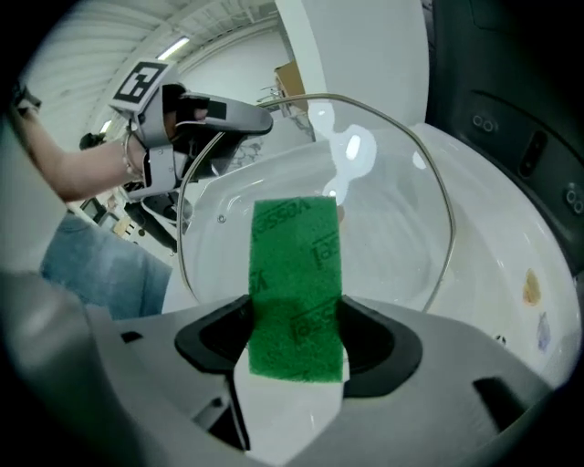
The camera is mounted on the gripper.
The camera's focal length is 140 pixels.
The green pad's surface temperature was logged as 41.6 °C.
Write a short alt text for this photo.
A gripper holds a green scouring pad in front of a clear, round-rimmed piece over a white basin.
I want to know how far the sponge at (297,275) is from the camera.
around 0.099 m
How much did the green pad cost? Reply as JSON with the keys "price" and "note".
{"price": null, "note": "The photo doesn't show what the pad cost, so I can't tell."}
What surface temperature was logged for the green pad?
The green pad's surface temperature was logged as 41.6 °C.
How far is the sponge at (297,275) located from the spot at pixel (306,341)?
around 0.056 m
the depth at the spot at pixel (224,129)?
around 0.122 m
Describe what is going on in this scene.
The gripper in the foreground holds a green pad with dark lettering, near a clear object with a rounded rim. Someone's arm reaches in from the left, with another gripper device at the hand. Behind the clear object is a white basin, and a bright room can be seen at the upper left.
